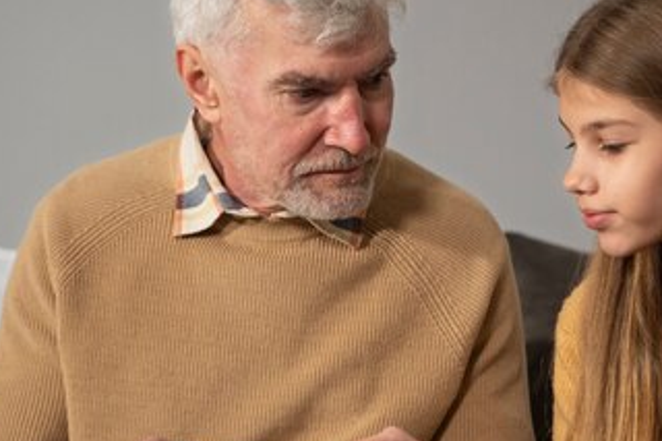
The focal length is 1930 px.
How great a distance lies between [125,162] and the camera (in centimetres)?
212

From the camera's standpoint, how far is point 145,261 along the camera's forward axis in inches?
79.9

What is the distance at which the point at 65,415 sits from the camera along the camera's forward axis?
2.01 meters

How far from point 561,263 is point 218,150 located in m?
0.64

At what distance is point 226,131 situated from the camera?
2022 mm

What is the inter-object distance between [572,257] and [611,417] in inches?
25.4

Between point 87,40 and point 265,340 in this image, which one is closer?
point 265,340

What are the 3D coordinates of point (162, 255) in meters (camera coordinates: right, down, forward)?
(-0.18, 0.04, 2.03)

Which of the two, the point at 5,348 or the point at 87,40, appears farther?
the point at 87,40

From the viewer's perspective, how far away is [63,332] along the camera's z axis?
2.00m

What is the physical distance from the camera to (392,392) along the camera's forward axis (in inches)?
78.1

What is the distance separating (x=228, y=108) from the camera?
79.1 inches

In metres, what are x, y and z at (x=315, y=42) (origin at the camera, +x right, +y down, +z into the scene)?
(-0.02, -0.18, 1.92)

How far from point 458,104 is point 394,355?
3.28ft

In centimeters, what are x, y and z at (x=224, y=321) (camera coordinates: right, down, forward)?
(-11, 10, 200)

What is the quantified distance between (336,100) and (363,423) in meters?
0.33

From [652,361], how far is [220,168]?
505 millimetres

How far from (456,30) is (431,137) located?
0.17 meters

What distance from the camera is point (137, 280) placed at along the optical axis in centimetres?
202

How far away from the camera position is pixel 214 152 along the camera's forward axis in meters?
2.09

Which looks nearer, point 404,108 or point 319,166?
point 319,166
